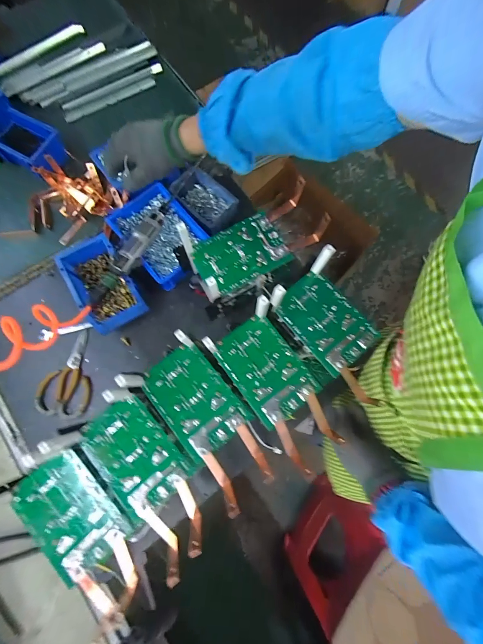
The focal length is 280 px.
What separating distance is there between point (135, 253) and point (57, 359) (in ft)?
0.98

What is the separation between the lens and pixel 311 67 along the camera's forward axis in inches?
11.46

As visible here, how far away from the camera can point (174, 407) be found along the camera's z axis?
0.46m

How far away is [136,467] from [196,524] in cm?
12.7

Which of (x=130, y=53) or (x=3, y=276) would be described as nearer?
(x=3, y=276)

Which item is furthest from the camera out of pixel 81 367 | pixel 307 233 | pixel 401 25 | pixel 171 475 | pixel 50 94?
pixel 307 233

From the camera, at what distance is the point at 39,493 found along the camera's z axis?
428mm

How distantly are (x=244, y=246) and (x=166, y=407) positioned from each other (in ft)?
1.03

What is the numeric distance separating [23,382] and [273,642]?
130.0 centimetres

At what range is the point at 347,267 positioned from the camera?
49.48 inches

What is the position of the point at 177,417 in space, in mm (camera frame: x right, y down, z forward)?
(-103, 155, 460)

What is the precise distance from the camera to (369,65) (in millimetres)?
266

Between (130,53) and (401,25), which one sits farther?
(130,53)

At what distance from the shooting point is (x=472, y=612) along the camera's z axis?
0.894 ft

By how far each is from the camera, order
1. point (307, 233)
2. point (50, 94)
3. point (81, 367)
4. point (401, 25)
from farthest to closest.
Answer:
point (307, 233) > point (50, 94) > point (81, 367) > point (401, 25)

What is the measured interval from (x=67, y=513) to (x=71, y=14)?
1.22 m

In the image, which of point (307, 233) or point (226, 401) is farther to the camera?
point (307, 233)

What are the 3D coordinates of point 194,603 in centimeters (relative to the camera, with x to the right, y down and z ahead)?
(-17.3, 103.2, 104.2)

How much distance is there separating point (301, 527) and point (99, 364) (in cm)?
101.1

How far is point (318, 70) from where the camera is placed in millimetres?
288

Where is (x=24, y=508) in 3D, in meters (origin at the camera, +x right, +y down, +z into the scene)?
(-0.323, 0.278, 0.424)

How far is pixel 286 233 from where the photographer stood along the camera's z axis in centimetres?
130.2

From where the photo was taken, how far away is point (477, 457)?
7.75 inches
